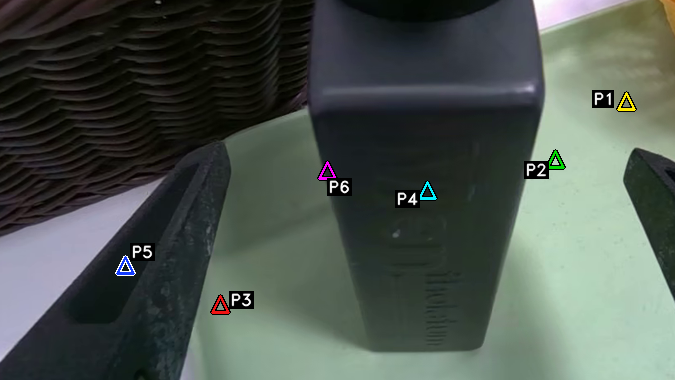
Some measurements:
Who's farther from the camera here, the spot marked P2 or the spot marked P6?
the spot marked P2
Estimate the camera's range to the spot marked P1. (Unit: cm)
19.5 centimeters
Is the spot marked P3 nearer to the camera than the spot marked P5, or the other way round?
the spot marked P5
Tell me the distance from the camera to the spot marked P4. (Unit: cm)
8.4 centimeters
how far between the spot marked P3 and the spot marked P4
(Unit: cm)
10.8 centimeters
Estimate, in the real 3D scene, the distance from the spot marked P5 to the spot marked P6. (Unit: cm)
3.6 centimeters
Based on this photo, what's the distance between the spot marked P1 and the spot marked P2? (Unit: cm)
4.2 centimeters
